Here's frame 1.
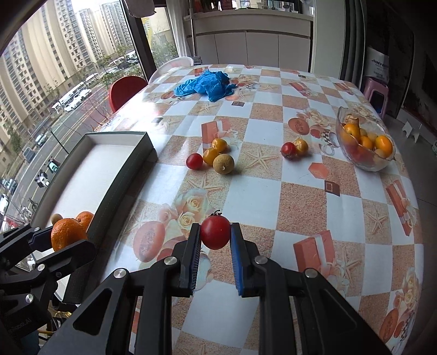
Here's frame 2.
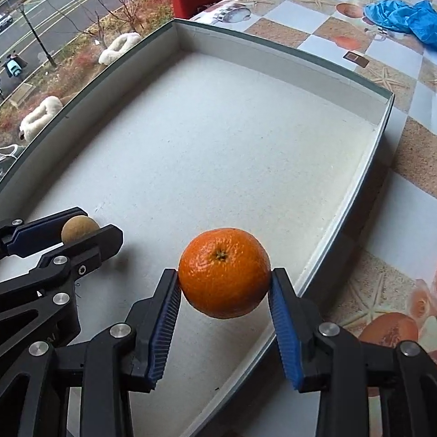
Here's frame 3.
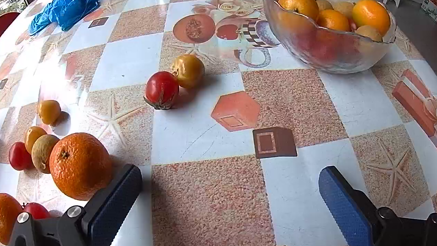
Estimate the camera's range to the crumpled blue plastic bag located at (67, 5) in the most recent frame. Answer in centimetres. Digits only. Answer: 21.5
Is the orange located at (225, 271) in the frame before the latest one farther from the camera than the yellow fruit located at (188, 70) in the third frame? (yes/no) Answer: No.
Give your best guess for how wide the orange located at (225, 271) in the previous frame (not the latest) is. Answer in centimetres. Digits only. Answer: 3.8
